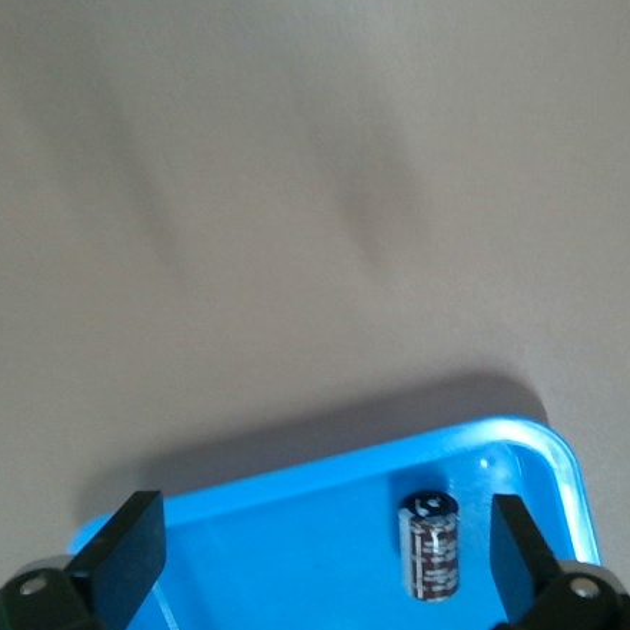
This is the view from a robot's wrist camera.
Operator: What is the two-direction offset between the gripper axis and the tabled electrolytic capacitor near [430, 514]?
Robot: Right: 0.043 m, then down: 0.046 m.
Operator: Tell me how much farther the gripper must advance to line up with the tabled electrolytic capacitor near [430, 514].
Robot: 0.105 m.
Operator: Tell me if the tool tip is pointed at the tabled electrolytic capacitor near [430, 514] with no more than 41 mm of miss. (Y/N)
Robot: N.
